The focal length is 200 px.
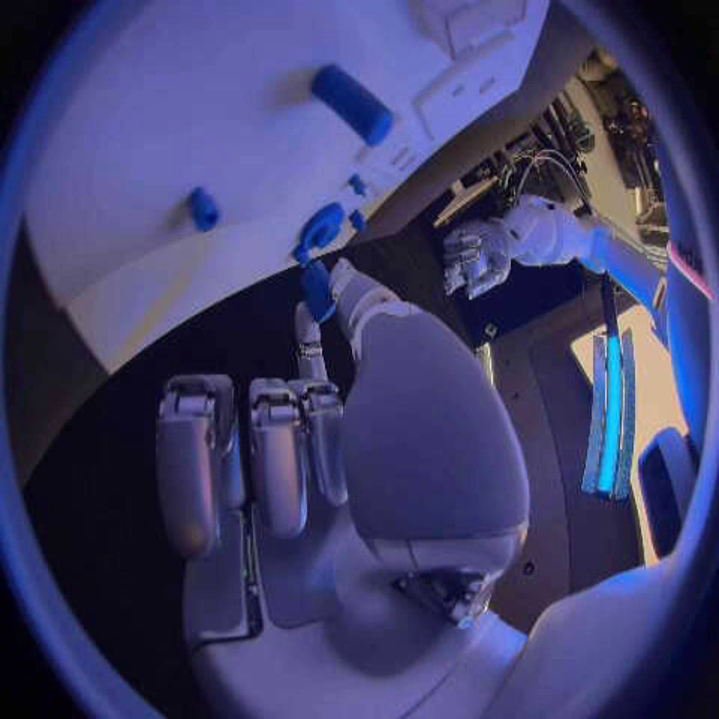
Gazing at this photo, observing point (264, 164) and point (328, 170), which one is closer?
point (264, 164)

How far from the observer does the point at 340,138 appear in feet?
0.355

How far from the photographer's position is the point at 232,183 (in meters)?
0.078

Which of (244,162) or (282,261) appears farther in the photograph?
(282,261)

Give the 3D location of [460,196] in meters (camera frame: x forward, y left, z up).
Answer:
(1.171, -0.780, 0.951)

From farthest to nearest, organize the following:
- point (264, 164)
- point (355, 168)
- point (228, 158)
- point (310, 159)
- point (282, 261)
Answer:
point (282, 261), point (355, 168), point (310, 159), point (264, 164), point (228, 158)

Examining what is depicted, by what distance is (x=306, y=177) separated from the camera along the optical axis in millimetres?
127

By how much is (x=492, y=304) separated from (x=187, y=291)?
3069mm

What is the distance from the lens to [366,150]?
0.464 ft

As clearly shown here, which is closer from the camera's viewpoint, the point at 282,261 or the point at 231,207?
the point at 231,207

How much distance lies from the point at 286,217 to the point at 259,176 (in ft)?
0.259

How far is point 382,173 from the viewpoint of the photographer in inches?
7.90

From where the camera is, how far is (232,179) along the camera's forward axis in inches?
2.98

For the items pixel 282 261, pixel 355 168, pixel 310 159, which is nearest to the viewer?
pixel 310 159

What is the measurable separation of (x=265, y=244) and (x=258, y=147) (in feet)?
0.377

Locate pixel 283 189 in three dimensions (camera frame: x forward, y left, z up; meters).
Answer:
(0.120, 0.050, 0.097)

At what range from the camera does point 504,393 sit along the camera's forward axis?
202.5cm

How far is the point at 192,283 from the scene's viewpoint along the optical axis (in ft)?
0.419

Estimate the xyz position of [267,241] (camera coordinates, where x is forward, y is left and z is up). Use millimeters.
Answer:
(175, 86, 92)

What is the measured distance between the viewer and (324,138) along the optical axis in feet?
0.322

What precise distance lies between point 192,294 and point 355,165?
0.176m

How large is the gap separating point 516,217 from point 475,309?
8.792 feet

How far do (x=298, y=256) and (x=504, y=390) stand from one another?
265.7 cm
